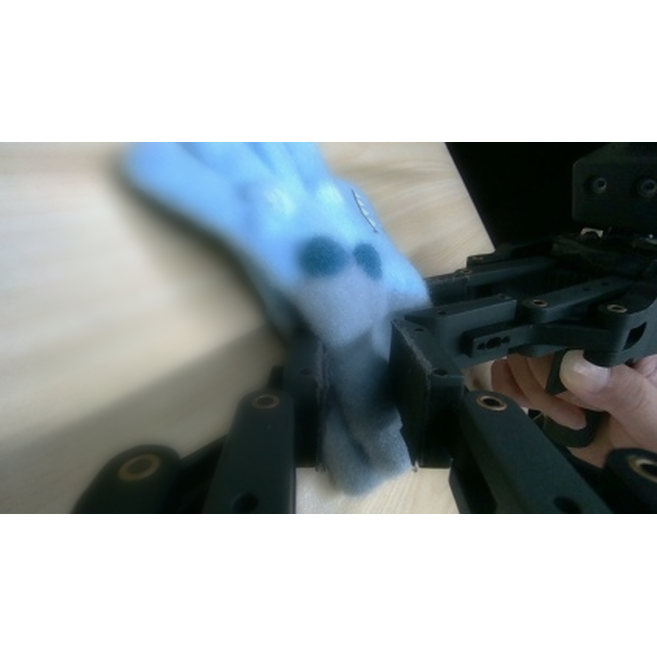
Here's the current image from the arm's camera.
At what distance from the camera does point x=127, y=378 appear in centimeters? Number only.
7.3
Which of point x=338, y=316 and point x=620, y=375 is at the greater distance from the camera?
point x=620, y=375
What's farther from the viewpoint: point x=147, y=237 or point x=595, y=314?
point x=595, y=314
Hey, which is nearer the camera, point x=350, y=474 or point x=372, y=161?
point x=350, y=474
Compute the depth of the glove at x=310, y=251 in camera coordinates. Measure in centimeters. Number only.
10.1
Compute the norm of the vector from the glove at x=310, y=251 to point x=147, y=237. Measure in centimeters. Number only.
4.4
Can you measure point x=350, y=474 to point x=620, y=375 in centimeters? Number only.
11.0
